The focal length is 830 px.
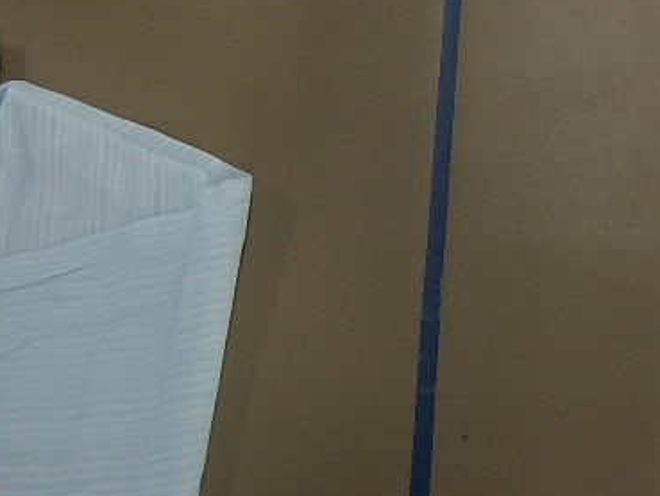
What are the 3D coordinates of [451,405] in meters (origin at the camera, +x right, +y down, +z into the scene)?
(0.062, 0.079, 0.422)

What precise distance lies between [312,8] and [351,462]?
0.266m

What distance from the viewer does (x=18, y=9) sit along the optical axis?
54.3 cm

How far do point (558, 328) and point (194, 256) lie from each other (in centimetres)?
19.7

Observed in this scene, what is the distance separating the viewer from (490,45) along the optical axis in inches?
18.51

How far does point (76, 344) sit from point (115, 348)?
23 millimetres

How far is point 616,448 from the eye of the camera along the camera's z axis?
1.315ft

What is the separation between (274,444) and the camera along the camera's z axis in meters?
0.436

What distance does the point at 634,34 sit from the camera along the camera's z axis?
1.490 feet

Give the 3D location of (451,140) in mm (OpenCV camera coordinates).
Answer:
(68, -60, 460)

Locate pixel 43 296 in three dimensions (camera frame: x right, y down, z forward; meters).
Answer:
(-0.162, 0.027, 0.484)

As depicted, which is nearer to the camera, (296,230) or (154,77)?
(296,230)

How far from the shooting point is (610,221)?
1.411 ft

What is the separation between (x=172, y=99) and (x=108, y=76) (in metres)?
0.047

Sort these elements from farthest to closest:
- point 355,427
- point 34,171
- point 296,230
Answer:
point 34,171, point 296,230, point 355,427

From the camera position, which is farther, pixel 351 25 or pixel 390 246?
pixel 351 25

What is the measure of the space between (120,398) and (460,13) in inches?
11.43

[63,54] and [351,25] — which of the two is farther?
[63,54]

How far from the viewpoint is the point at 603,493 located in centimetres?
39.7

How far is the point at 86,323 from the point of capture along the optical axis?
47.5 cm

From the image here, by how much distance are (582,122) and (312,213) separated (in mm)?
159

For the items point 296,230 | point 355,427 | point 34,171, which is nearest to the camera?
point 355,427

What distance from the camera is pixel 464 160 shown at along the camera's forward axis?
45.5 cm
